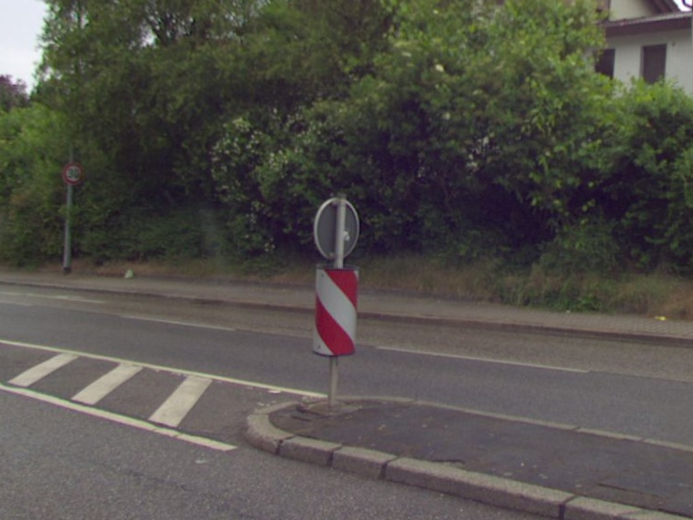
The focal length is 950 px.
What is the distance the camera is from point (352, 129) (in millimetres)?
18312

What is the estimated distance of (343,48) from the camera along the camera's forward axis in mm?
19435

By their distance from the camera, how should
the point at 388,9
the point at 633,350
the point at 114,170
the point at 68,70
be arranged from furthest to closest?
the point at 114,170
the point at 68,70
the point at 388,9
the point at 633,350

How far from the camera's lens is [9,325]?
14.8 m

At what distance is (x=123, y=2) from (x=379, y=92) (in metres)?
8.54

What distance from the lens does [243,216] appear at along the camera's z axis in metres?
22.0

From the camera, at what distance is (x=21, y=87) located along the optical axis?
5820 cm

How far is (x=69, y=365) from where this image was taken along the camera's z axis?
1032 cm

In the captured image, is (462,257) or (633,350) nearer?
(633,350)

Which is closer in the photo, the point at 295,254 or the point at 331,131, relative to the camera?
the point at 331,131

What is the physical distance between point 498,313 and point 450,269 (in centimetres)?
242

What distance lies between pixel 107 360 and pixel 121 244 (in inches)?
648

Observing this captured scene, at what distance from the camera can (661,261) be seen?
52.7 feet

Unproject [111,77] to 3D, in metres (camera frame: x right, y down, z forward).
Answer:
(-5.49, -4.17, 22.43)

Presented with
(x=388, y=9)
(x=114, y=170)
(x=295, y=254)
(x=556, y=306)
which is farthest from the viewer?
(x=114, y=170)

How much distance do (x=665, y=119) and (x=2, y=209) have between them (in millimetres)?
22042

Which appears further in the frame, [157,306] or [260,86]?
[260,86]

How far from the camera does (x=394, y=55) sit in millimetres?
18522

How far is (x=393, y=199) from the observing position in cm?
1883

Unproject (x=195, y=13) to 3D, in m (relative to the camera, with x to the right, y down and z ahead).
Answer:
(-3.54, -5.64, 22.34)

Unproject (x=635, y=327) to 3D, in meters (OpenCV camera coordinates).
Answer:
(4.25, 0.97, 13.82)

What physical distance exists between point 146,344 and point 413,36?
7.69 metres

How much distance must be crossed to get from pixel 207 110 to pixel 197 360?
12321 mm
